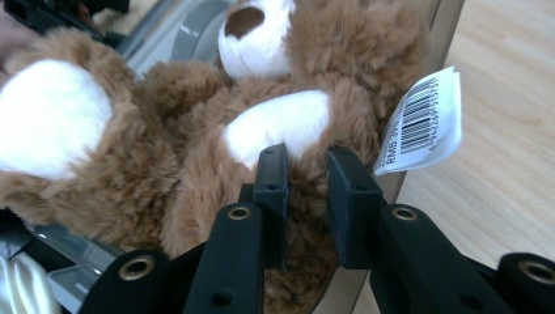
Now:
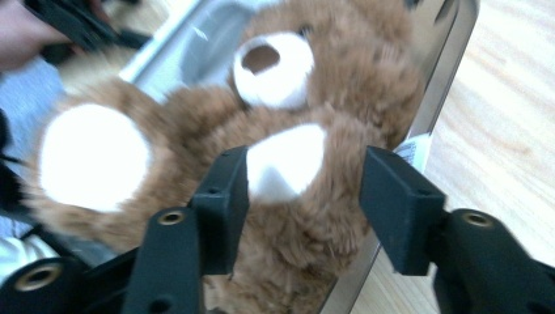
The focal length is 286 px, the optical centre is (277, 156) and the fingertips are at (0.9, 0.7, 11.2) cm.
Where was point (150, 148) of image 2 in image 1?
[110, 102]
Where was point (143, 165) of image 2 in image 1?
[99, 121]
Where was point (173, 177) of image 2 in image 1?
[136, 134]
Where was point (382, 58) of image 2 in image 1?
[371, 2]
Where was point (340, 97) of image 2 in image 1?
[323, 63]
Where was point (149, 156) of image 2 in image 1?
[107, 111]
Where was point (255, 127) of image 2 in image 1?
[237, 99]
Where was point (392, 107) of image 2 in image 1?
[390, 64]
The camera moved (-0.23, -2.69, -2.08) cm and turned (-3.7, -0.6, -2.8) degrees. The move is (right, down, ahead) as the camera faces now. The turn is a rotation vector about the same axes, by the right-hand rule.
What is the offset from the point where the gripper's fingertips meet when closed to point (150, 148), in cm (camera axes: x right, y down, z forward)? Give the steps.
In image 1: (110, 102)
Lens distortion: small
Corrected for the turn = (110, 102) rotated by (3.7, 0.6, 2.8) degrees = (115, 75)
Shift in y = 75 - 148 = -73 px
Pixels from centre = 75 - 156 = -81 px
Depth = (focal length × move down - pixels from centre × move ahead) / shift = (286 × (-2.69) - (-81) × (-2.08)) / (-73) = (-769.34 - 168.48) / (-73) = -937.82 / (-73) = 12.8 cm
Right of the camera = (x - centre x) × depth / focal length = (150 - 277) × 12.8 / 286 = -5.7 cm
Down from the camera = (y - centre y) × depth / focal length = (148 - 156) × 12.8 / 286 = -0.4 cm
Offset = (right, down, depth) - fingertips = (-5.7, -0.4, 12.8) - (0.9, 0.7, 11.2) = (-6.6, -1.1, 1.6) cm
If I closed now, would that point be between the fingertips? no
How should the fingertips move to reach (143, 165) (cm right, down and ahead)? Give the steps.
In image 1: (99, 121)
Lens distortion: small
Corrected for the turn = (99, 121) rotated by (3.7, 0.6, 2.8) degrees = (104, 94)
Shift in y = 94 - 165 = -71 px
Pixels from centre = 94 - 156 = -62 px
Depth = (focal length × move down - pixels from centre × move ahead) / shift = (286 × (-2.69) - (-62) × (-2.08)) / (-71) = (-769.34 - 128.96) / (-71) = -898.3 / (-71) = 12.7 cm
Right of the camera = (x - centre x) × depth / focal length = (143 - 277) × 12.7 / 286 = -6.0 cm
Down from the camera = (y - centre y) × depth / focal length = (165 - 156) × 12.7 / 286 = 0.4 cm
Offset = (right, down, depth) - fingertips = (-6.0, 0.4, 12.7) - (0.9, 0.7, 11.2) = (-6.9, -0.3, 1.5) cm
If I closed now, would that point be between the fingertips? no
